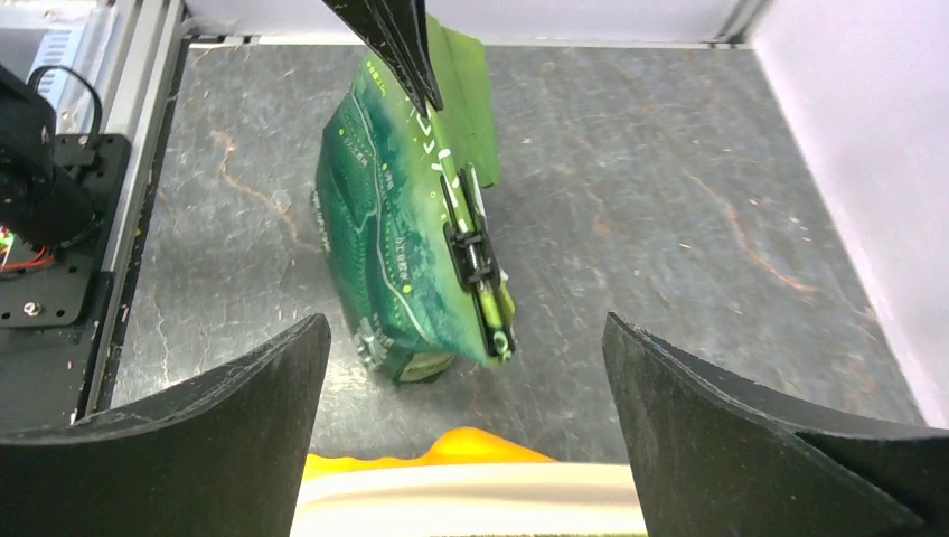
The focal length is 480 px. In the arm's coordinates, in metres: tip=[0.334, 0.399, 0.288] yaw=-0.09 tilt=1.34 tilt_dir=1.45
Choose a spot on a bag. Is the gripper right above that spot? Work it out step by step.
Bag: at (406, 167)
Going straight down, the gripper lands at: (427, 438)
Error right in the image ≈ -0.024 m
Error up in the image ≈ 0.136 m
Image right, in the arm's axes = (cos(yaw), sin(yaw)) = (cos(-0.09), sin(-0.09)) = (0.996, -0.090)
Image up, in the arm's axes = (-sin(yaw), cos(yaw)) = (0.090, 0.996)
Move = error right × image right + error up × image up = -0.024 × (0.996, -0.090) + 0.136 × (0.090, 0.996) = (-0.012, 0.138) m
Goal = tip + move = (0.334, 0.399) + (-0.012, 0.138) = (0.322, 0.537) m
Distance to move = √((-0.012)² + 0.138²) = 0.139 m
Lined up (within 0.02 m)? 0.139 ≥ 0.02, so no
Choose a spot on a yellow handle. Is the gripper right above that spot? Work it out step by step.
Yellow handle: at (466, 444)
Going straight down, the gripper lands at: (427, 438)
Error right in the image ≈ 0.025 m
Error up in the image ≈ -0.011 m
Image right, in the arm's axes = (cos(yaw), sin(yaw)) = (cos(-0.09), sin(-0.09)) = (0.996, -0.090)
Image up, in the arm's axes = (-sin(yaw), cos(yaw)) = (0.090, 0.996)
Move = error right × image right + error up × image up = 0.025 × (0.996, -0.090) + (-0.011) × (0.090, 0.996) = (0.024, -0.013) m
Goal = tip + move = (0.334, 0.399) + (0.024, -0.013) = (0.358, 0.386) m
Distance to move = √(0.024² + (-0.013)²) = 0.027 m
Lined up (within 0.02 m)? 0.027 ≥ 0.02, so no
